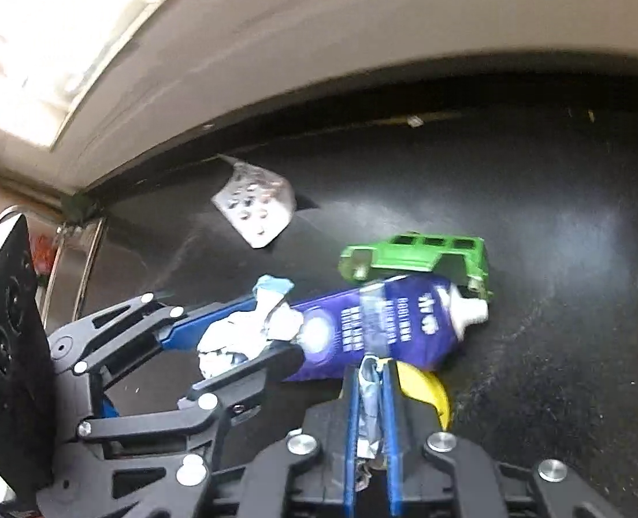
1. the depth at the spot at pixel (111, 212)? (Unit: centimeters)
About 59.3 centimeters
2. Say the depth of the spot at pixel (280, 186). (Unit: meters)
About 0.274 meters
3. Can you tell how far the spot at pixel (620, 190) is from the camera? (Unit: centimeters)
About 13.9 centimeters
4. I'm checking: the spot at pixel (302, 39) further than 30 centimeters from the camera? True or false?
False
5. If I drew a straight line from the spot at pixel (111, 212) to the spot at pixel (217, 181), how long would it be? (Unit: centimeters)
About 37.1 centimeters
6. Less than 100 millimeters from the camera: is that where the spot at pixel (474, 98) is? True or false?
False
